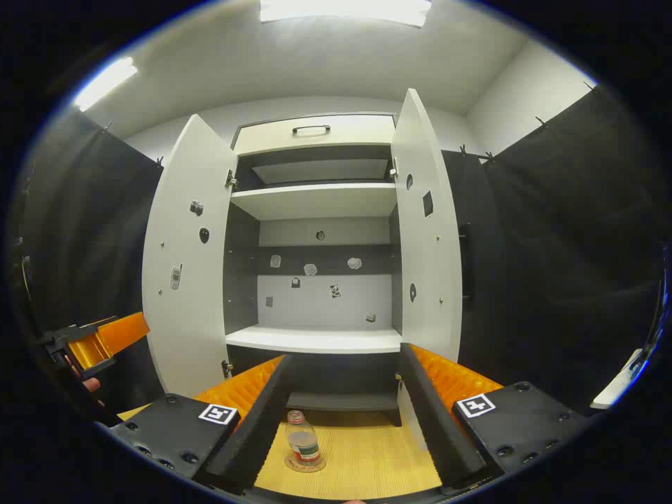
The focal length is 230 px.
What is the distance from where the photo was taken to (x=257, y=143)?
2.027 feet

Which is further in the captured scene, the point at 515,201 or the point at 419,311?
the point at 515,201

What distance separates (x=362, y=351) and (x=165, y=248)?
0.524 m

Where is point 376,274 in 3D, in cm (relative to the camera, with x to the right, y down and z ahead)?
(15.4, 9.4, 82.2)

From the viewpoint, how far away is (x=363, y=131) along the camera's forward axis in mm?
592

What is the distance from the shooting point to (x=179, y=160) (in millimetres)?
346

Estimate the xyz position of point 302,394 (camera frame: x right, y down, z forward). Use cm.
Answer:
(-11.2, 53.4, 59.2)

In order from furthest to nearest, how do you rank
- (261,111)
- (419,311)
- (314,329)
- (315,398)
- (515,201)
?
(261,111), (515,201), (314,329), (315,398), (419,311)

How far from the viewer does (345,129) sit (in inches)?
23.66

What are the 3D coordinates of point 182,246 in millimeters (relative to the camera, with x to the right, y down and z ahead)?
(-325, -15, 391)

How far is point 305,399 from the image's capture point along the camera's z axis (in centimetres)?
56.3

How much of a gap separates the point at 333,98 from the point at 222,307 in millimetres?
2280

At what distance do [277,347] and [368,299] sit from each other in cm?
40.0

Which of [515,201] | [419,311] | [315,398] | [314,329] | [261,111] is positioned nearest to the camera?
[419,311]

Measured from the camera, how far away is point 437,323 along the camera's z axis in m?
0.304

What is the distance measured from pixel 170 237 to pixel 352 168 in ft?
2.106

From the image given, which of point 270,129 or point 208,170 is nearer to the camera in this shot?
point 208,170

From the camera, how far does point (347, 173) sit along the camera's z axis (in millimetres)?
810

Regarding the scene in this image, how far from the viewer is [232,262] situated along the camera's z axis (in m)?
0.640

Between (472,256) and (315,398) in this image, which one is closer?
(315,398)

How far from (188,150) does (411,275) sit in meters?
0.594

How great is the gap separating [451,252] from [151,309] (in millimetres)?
493

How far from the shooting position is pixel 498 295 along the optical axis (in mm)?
902
